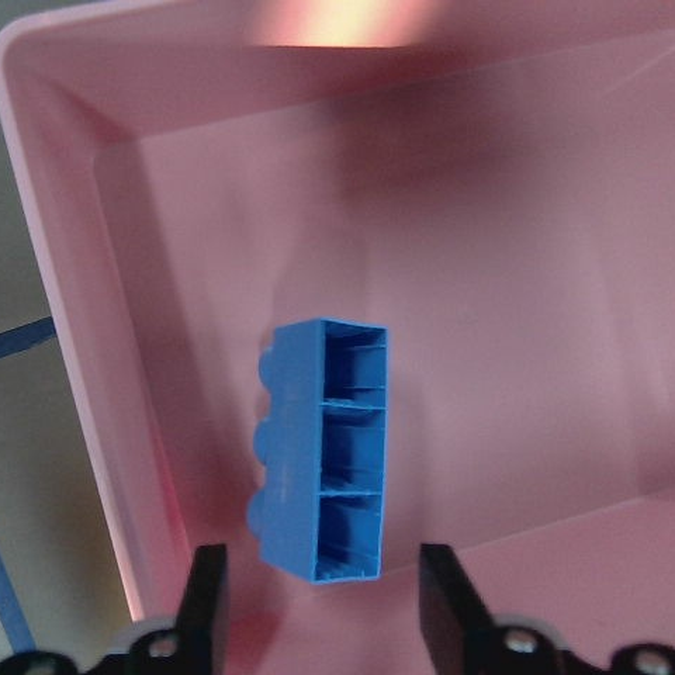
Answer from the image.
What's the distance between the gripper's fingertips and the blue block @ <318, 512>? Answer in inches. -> Around 3.2 inches, I'd say.
